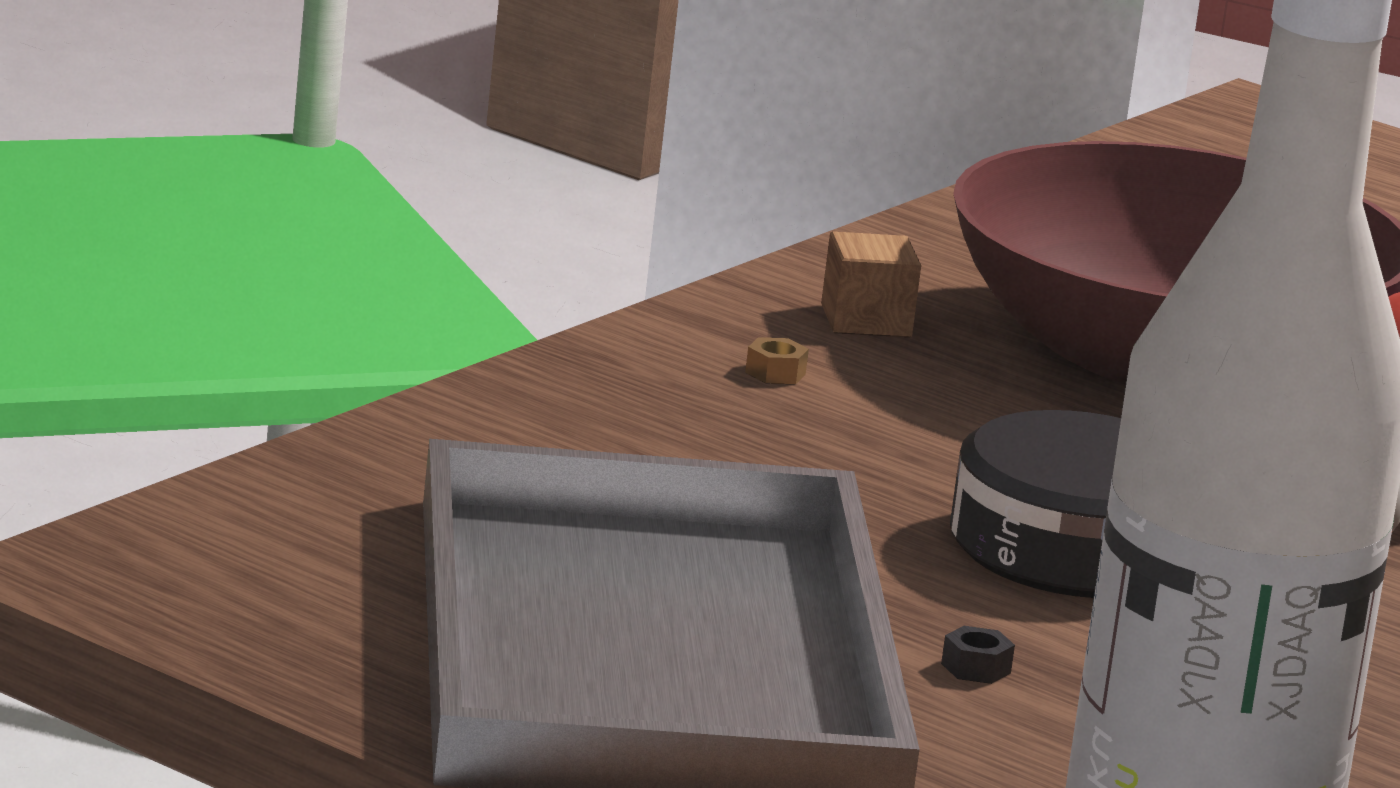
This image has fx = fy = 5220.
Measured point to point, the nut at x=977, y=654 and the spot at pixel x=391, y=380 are 1.4 m apart.
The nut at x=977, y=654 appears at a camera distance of 1.6 m.
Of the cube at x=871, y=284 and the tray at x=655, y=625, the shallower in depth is the tray.
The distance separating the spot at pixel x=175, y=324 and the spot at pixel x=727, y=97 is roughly 0.9 m.
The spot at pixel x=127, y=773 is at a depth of 3.5 m.
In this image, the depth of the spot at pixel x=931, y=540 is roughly 1.7 m.
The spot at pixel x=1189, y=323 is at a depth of 1.4 m.
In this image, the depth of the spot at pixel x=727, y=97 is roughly 3.8 m.
